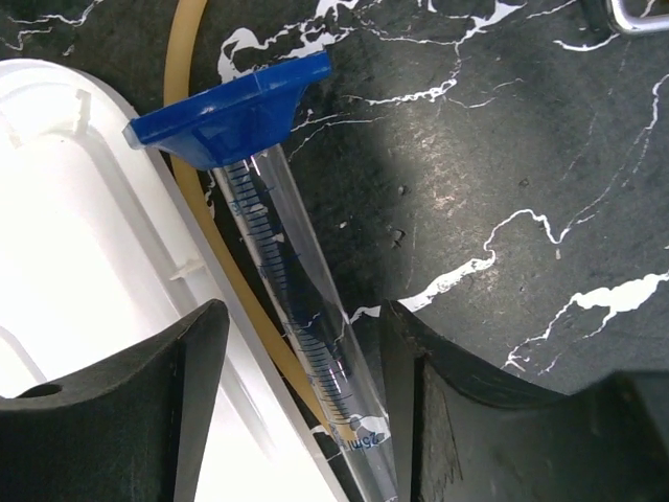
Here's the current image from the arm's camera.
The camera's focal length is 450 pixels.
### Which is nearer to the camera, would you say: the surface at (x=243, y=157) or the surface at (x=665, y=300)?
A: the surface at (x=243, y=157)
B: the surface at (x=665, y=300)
A

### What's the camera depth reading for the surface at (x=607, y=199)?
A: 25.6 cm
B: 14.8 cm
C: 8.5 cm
B

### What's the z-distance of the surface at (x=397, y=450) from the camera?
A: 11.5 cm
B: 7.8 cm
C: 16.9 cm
A

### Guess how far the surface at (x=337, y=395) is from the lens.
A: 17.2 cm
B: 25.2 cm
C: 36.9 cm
A

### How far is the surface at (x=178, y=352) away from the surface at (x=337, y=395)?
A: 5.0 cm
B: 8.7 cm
B

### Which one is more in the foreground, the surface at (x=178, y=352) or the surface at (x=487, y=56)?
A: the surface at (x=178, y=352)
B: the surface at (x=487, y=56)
A

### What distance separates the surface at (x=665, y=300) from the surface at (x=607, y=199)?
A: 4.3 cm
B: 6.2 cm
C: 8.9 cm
A

